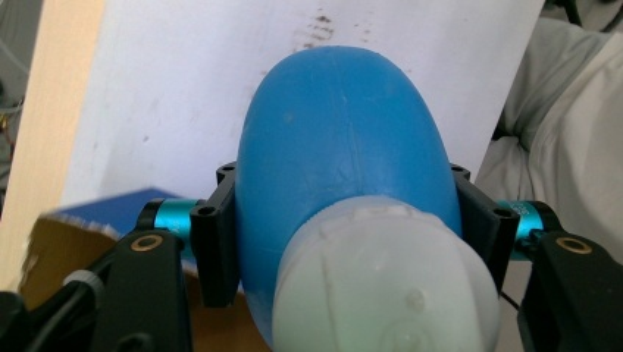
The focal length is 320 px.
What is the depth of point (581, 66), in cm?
47.1
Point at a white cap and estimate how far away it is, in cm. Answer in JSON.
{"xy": [385, 288], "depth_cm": 5.3}
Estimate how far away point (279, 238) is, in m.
0.078
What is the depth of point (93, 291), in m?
0.068
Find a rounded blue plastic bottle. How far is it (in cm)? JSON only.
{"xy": [340, 141], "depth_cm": 8.1}
